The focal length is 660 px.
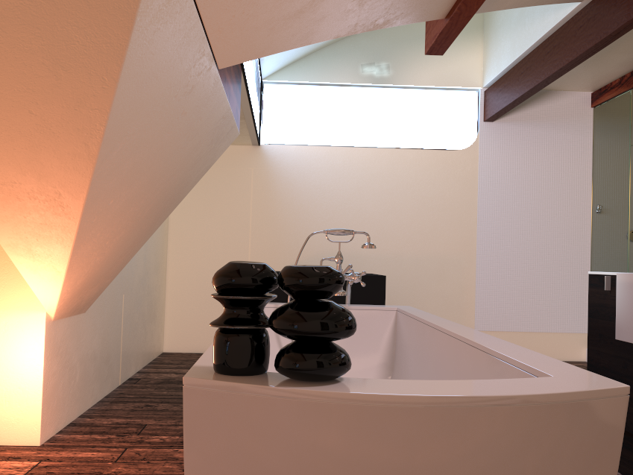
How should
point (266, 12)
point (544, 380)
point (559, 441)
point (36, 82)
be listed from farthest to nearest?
point (266, 12) > point (36, 82) > point (544, 380) > point (559, 441)

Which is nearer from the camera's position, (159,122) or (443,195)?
(159,122)

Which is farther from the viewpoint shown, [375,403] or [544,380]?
[544,380]

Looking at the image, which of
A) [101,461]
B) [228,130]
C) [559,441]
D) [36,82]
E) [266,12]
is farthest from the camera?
[228,130]

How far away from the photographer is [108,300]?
13.2 feet

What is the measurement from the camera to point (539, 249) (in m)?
6.14

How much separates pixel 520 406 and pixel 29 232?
74.9 inches

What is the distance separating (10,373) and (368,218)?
3.73 meters

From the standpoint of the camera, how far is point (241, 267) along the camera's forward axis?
1.19 m

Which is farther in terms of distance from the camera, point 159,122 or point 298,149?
point 298,149

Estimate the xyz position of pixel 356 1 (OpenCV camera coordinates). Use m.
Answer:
(0.15, -0.88, 2.49)

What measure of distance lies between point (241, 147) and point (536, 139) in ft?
9.00

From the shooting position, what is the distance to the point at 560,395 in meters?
1.11

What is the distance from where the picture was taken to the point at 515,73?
17.6 ft

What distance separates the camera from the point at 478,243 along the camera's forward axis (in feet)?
20.1

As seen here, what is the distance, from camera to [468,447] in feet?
3.54

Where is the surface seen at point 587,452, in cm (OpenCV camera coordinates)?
(48, 38, 117)

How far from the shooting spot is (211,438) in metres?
1.15

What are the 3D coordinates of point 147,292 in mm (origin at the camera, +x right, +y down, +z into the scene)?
(-1326, 432, 5151)

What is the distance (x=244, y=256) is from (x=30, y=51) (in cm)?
441

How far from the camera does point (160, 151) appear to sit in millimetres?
2540

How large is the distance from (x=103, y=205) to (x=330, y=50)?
4.21 metres

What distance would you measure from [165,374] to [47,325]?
195cm
